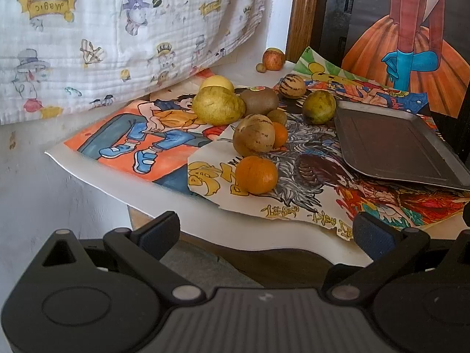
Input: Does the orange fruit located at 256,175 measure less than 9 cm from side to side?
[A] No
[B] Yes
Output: [B]
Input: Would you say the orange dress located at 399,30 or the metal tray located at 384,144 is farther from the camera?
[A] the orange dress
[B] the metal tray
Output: [A]
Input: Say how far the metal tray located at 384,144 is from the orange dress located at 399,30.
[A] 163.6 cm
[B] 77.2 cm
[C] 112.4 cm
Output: [B]
